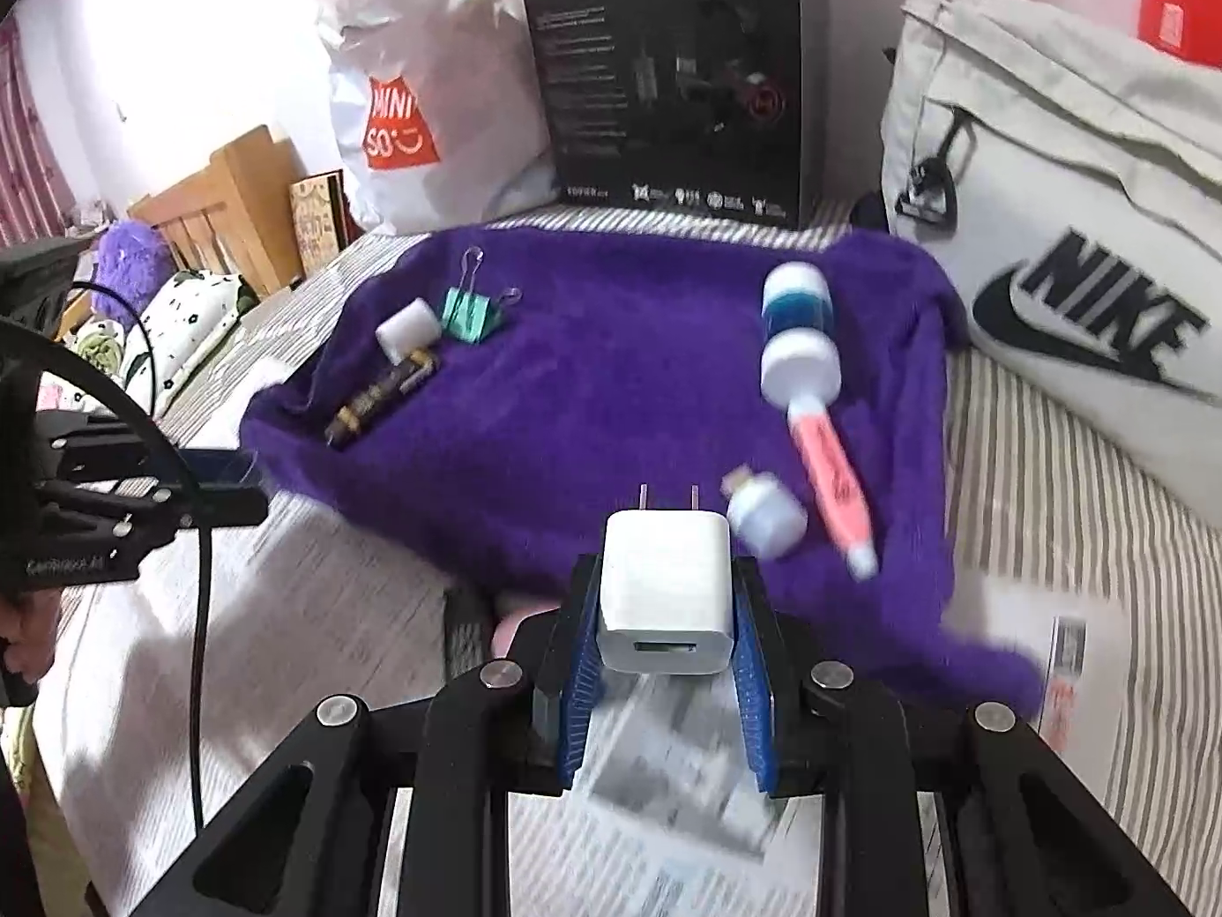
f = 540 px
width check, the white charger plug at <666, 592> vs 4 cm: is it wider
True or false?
False.
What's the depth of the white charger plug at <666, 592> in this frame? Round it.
10 cm.
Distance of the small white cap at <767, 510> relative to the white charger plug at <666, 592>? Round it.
9 cm.
